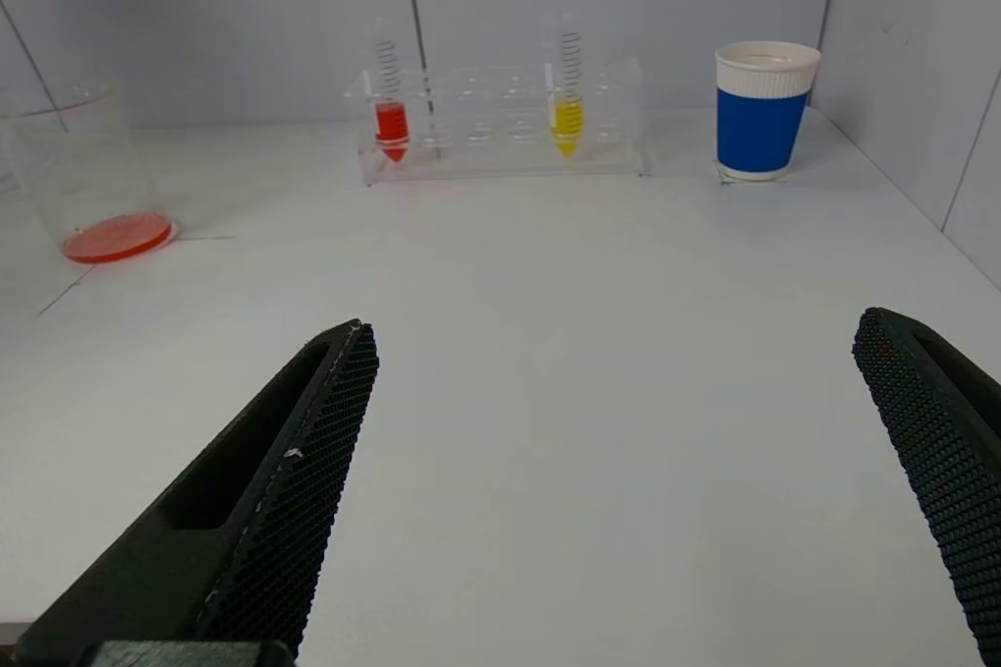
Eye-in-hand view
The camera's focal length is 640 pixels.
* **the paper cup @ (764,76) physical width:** 6.3 centimeters
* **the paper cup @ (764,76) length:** 10.9 centimeters
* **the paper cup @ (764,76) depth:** 45.7 centimeters
